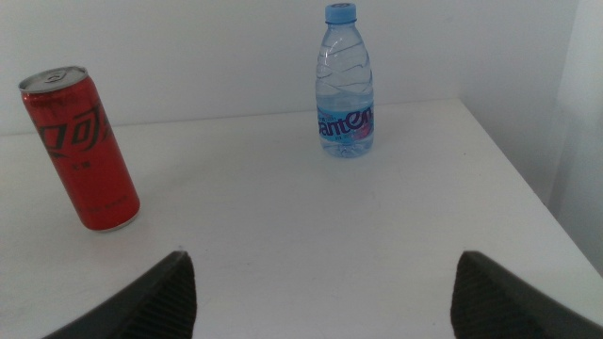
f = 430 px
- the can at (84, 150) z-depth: 0.367 m
